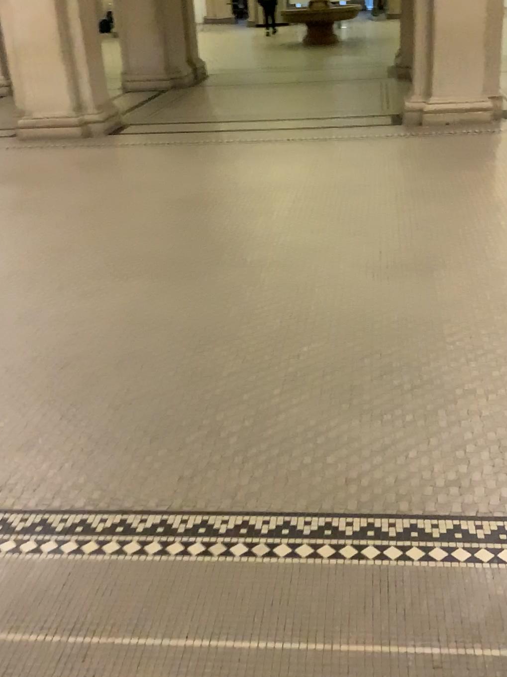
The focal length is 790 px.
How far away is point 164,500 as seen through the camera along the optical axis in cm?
254

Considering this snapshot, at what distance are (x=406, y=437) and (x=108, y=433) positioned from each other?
1080 millimetres

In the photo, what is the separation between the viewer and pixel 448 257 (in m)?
4.35

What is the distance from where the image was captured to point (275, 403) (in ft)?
10.0

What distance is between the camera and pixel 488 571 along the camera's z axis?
6.95ft

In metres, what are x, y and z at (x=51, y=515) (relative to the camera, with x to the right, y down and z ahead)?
(-0.62, 0.55, 2.51)

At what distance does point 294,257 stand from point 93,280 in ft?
3.72

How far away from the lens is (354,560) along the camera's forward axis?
2211 mm

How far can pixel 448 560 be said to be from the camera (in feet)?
7.14

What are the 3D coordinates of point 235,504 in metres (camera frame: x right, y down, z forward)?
(-0.06, 0.51, 2.49)

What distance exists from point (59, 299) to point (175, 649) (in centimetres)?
259

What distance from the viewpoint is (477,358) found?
10.7ft

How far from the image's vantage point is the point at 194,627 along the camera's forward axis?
6.67 ft

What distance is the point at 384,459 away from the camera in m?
2.64

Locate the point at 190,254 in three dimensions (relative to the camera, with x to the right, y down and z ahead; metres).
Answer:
(-0.37, -0.50, 4.71)

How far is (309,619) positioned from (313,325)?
1.85m
